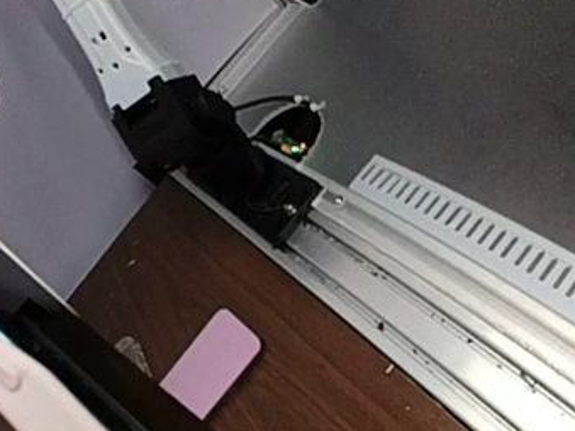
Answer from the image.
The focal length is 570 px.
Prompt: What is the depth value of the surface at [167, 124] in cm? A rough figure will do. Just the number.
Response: 47

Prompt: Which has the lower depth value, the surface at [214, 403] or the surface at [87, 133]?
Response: surface at [214, 403]

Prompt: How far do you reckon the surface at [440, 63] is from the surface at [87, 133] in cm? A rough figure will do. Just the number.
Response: 43

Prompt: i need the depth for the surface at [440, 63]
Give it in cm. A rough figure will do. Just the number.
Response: 51

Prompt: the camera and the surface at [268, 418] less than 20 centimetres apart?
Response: nope

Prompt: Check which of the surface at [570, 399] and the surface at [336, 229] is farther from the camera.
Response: surface at [336, 229]

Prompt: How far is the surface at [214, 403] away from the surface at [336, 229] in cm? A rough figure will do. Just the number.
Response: 17

